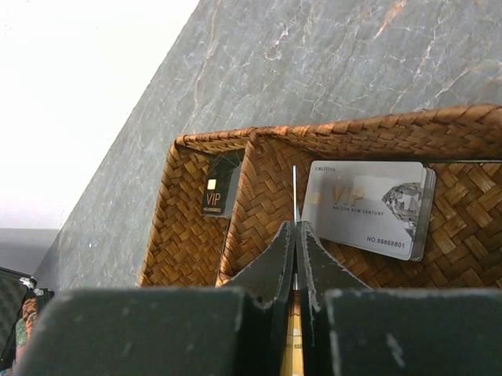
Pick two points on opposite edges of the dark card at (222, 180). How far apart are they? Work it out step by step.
Actual span ≈ 5.4 cm
Edges: (215, 216), (228, 152)
Apparent span = √((228 − 215)² + (216 − 152)²) = 65 px
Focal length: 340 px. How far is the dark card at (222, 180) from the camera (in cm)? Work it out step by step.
Depth = focal length × actual span / apparent span = 340 × 5.4 / 65 = 28.2 cm
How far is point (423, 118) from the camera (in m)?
0.135
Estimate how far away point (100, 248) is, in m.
0.567
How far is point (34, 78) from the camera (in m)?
0.498
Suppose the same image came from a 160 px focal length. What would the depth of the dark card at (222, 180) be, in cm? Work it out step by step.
Depth = focal length × actual span / apparent span = 160 × 5.4 / 65 = 13.3 cm
